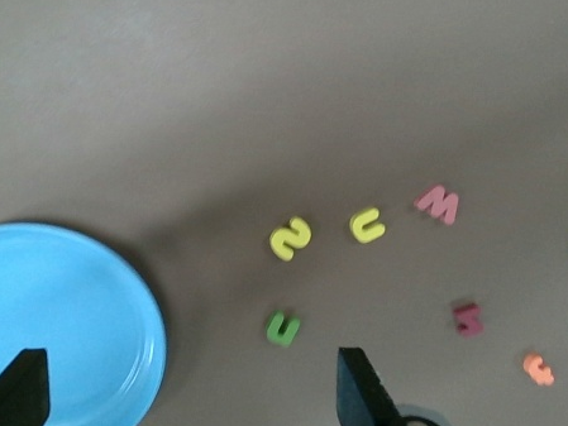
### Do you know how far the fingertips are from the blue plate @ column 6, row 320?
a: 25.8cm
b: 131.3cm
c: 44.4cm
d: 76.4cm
a

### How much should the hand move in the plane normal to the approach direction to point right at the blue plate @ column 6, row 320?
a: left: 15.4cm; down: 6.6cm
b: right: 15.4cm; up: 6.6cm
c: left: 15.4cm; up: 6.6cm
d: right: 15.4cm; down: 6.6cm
a

